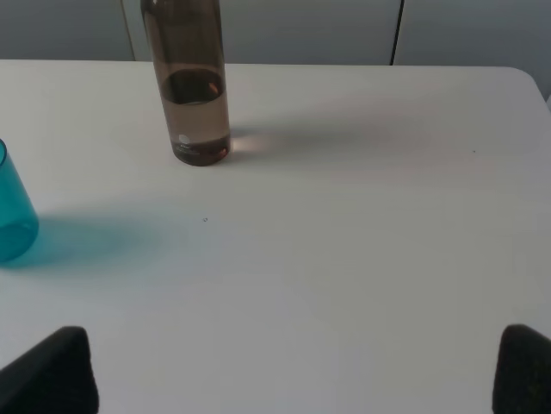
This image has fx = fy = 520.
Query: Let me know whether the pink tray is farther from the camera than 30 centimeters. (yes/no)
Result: not in the image
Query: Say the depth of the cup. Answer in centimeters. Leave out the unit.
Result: 43.3
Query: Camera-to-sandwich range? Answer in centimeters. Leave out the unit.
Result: sandwich not found
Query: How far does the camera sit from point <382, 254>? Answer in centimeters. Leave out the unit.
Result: 47.3
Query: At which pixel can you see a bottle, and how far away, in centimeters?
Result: <188, 103>, 49.3 centimeters
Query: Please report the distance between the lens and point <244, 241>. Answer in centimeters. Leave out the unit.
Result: 47.9
